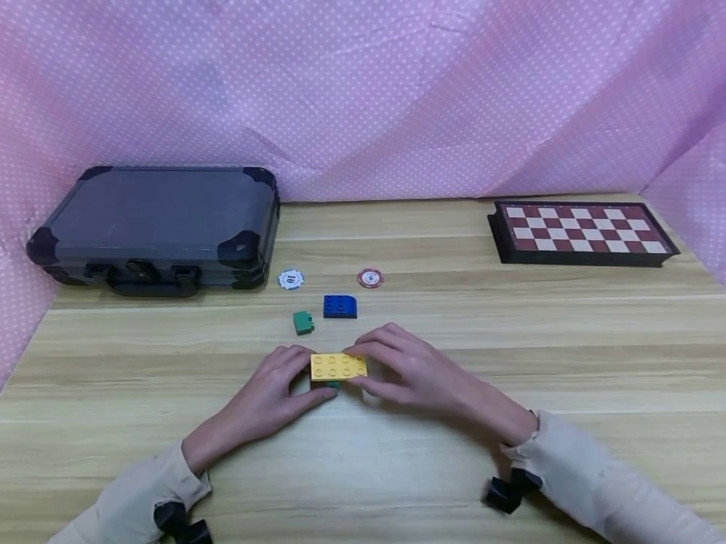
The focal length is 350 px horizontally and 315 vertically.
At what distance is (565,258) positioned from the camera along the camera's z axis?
22.40 inches

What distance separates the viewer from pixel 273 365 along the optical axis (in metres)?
0.40

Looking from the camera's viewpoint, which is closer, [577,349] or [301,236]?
[577,349]

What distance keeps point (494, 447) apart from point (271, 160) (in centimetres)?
54.3

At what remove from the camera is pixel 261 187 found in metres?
0.52

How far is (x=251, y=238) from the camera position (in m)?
0.46

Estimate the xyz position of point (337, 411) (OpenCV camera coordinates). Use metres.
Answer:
(-0.031, 0.186, 0.419)

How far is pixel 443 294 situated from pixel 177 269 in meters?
0.38

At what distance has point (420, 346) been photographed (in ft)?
1.28

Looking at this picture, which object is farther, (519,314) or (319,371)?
(519,314)

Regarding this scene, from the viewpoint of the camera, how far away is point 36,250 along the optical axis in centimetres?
43.9

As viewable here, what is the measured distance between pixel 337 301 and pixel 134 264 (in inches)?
10.96

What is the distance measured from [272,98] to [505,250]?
1.429ft

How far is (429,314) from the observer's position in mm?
508

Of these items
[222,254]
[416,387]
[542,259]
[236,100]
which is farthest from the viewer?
[542,259]

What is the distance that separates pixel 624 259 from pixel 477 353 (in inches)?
11.45

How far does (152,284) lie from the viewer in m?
0.47

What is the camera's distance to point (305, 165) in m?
0.57

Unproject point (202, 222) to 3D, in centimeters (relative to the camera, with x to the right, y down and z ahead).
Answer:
(-22.5, -7.7, 47.1)

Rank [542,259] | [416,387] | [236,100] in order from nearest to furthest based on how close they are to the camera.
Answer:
1. [416,387]
2. [236,100]
3. [542,259]

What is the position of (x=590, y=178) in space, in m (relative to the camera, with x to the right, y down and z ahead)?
(0.394, -0.182, 0.656)

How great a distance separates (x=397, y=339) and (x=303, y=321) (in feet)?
0.49

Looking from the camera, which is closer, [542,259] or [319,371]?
[319,371]
